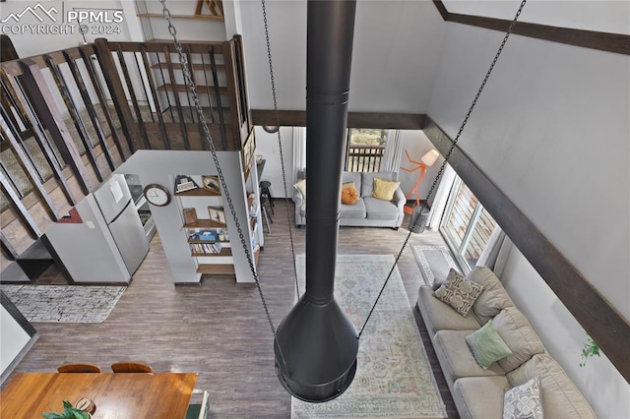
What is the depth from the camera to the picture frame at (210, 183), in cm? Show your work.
Opposite edges: (202, 184), (219, 184)
Physical span parallel to the image plane: about 22.7 cm
Apparent span = 219 - 202 = 17 px
Focal length: about 310 px
Depth = focal length * physical span / apparent span = 310 * 22.7 / 17 = 413.9 cm
